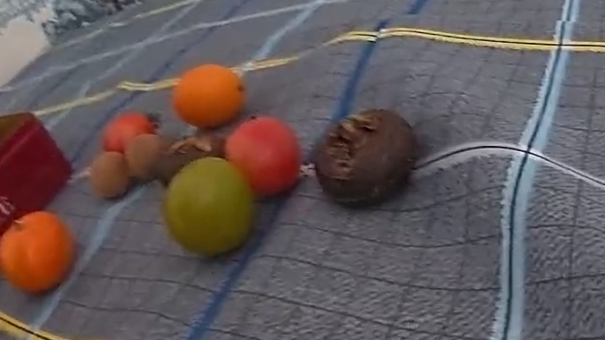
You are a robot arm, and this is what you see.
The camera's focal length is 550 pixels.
Please report the distance between the lens and the green fruit seen at column 210, row 196. Round it. Spell it out.

eight inches

what is distance of the orange fruit seen at column 210, row 91 to the camera
Round it. Spell it out.

eleven inches

Width of the dark brown fruit seen at column 364, row 160 greater than 3 inches? True or false?

false

What depth would a depth sensor at the camera report for the dark brown fruit seen at column 364, row 160? Round it. Spell it out.

eight inches

